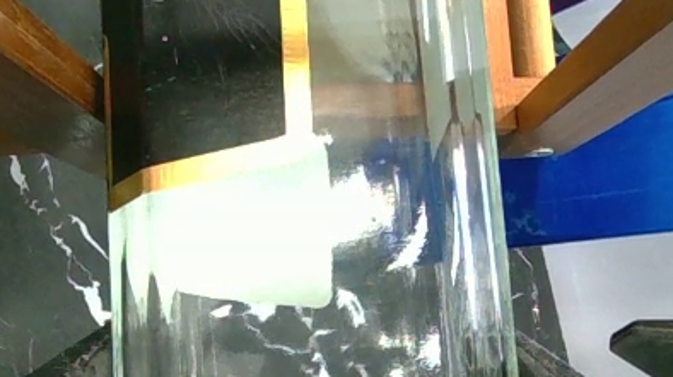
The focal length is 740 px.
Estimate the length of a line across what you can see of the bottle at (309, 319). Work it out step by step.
Real size: about 6.3 cm
Edge pixels: (116, 329), (510, 309)
Size in pixels = sqrt((510 - 116)^2 + (329 - 309)^2) = 395 px
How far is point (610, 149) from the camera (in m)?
0.29
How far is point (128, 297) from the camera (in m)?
0.12
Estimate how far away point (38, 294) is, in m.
0.25
